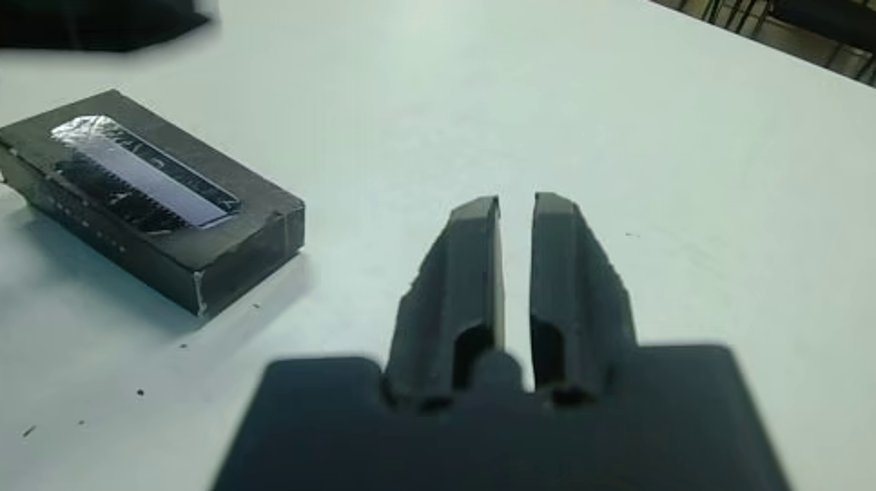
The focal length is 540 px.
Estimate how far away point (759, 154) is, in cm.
39.7
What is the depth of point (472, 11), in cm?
48.2
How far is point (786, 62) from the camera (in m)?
0.569
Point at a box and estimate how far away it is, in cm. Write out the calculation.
Pixel: (158, 200)
Edge pixels: (19, 121), (271, 271)
Size in the image = √((271 - 19)² + (271 - 121)²) = 293 px
True size ≈ 11.9 cm
Depth = focal length × true size / size in the image = 540 × 11.9 / 293 = 21.9 cm
